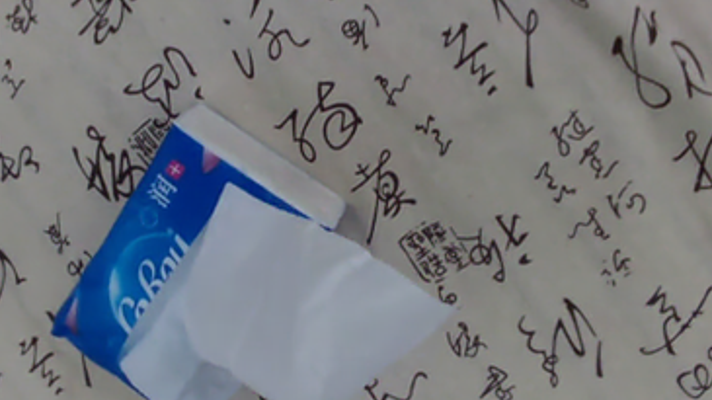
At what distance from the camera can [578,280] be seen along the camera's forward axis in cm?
44.1

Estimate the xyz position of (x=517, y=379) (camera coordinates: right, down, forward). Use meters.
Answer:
(0.083, 0.093, 0.460)

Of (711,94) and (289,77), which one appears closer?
(711,94)

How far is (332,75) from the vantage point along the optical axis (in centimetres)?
43.3

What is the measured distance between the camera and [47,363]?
1.653 ft

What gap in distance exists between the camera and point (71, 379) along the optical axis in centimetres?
50.4

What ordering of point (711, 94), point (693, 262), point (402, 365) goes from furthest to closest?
point (402, 365) → point (693, 262) → point (711, 94)

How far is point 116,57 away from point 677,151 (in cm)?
27.7

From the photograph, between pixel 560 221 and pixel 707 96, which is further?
pixel 560 221

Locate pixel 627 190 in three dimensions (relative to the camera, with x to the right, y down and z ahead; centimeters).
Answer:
(12.7, -0.5, 42.5)

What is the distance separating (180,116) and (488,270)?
0.172 m

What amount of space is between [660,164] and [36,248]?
1.084ft

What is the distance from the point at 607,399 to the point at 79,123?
1.012 feet

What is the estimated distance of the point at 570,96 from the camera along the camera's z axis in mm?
419

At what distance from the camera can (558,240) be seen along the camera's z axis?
43.8cm

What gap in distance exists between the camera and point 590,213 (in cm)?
43.2

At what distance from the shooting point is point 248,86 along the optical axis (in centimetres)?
44.1

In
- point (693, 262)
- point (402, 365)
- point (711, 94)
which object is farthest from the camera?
point (402, 365)

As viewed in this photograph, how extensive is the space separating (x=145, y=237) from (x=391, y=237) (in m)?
0.123

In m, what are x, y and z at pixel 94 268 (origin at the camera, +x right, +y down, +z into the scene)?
(-0.130, 0.034, 0.431)

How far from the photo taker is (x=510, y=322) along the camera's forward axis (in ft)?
1.485

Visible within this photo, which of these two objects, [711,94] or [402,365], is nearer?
[711,94]

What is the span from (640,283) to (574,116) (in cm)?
8.8
